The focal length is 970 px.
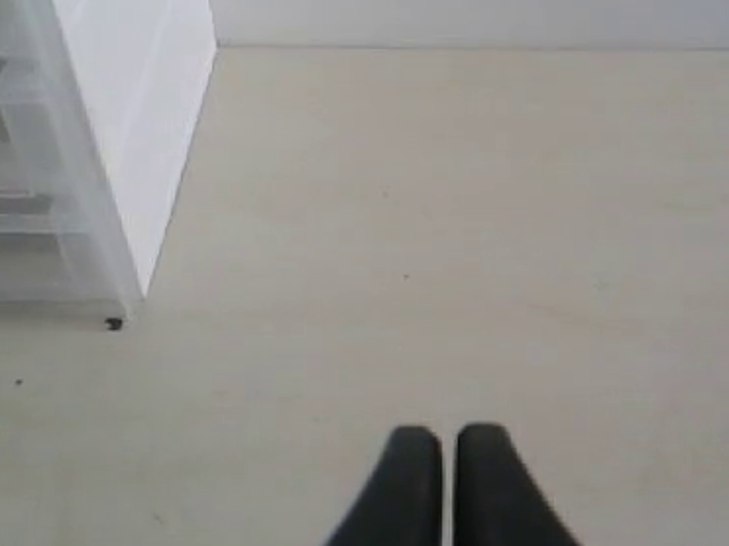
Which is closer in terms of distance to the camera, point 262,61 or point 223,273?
point 223,273

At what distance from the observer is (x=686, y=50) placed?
25.10 inches

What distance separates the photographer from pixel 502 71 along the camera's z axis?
0.639 metres

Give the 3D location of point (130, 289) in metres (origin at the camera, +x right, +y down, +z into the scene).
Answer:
(-0.115, 0.008, 0.498)

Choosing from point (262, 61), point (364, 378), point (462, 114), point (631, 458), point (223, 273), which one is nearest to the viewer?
point (631, 458)

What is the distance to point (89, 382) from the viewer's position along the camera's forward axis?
1.564 ft

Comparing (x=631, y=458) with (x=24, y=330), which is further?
(x=24, y=330)

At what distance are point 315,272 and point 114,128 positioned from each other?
0.126 m

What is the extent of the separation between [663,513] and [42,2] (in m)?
0.323

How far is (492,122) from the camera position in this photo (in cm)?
60.1

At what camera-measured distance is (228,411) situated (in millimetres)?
459

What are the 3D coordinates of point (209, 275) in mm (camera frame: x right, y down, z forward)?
(-81, 1, 521)

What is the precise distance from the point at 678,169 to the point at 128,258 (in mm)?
314

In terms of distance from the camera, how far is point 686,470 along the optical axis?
0.421 meters

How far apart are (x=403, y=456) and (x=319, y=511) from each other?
0.322m

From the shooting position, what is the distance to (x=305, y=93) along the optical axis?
630mm

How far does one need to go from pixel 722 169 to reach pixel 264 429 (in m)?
0.308

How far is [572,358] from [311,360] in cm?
12.7

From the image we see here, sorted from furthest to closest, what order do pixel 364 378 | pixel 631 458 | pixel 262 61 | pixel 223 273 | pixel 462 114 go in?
1. pixel 262 61
2. pixel 462 114
3. pixel 223 273
4. pixel 364 378
5. pixel 631 458

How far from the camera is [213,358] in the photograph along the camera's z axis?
48.2cm

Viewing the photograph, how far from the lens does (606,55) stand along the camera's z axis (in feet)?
2.120

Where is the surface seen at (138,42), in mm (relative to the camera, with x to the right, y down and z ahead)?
(-111, -114, 489)
